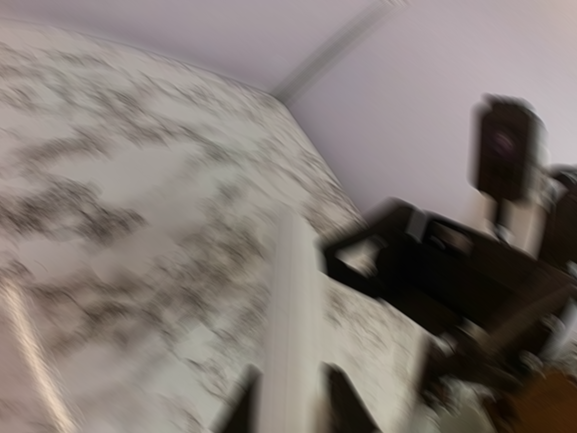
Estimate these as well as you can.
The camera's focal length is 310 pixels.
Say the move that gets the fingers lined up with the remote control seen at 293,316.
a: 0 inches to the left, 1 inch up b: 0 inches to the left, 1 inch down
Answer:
a: 0 inches to the left, 1 inch up
